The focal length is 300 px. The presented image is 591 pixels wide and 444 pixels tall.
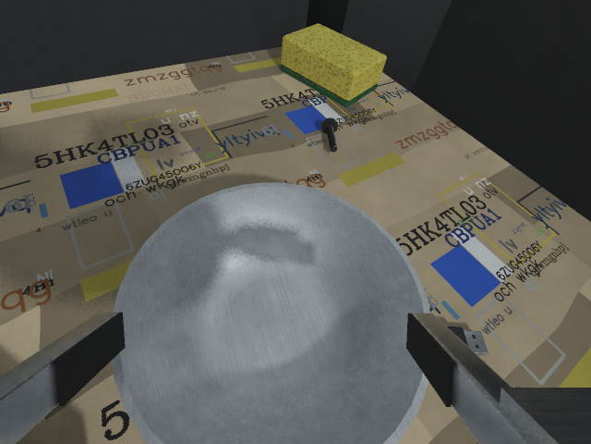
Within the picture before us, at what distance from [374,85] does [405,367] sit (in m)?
0.290

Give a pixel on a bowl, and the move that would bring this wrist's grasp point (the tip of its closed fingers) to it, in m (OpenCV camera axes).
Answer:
(270, 324), offset (-0.003, 0.018, 0.059)

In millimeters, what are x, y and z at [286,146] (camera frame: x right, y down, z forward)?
(-7, -64, 259)

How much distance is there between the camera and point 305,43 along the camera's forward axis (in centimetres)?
30.3

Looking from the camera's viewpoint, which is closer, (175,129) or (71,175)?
(71,175)

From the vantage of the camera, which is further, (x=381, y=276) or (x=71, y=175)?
(x=71, y=175)

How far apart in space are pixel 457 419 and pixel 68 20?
99.13 inches

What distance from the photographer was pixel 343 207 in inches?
6.75

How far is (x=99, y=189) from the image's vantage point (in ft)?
0.686

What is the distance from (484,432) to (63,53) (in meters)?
2.166

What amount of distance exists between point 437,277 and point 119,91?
1.008 feet

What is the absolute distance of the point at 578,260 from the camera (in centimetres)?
22.2

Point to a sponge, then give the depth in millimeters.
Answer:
[331, 63], 288 millimeters

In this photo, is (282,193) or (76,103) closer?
(282,193)

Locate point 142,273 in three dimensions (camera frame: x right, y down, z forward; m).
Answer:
(-0.069, 0.023, 0.137)

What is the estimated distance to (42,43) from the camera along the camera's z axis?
5.302ft

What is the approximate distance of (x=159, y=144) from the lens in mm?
242

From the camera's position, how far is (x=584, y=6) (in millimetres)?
374

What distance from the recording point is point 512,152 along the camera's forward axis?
0.504 metres

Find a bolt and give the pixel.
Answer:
(330, 129)
